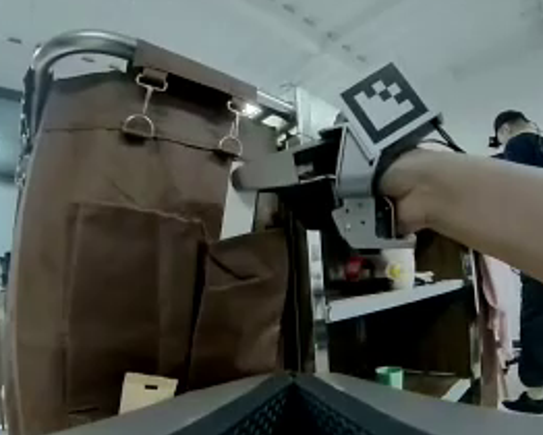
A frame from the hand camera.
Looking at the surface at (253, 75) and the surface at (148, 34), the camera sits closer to the surface at (148, 34).
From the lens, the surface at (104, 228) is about 0.8 ft away.
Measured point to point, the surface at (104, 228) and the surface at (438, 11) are 10.9 ft apart.
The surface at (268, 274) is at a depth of 1.0 ft.
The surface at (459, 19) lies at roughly 8.0 ft from the camera.
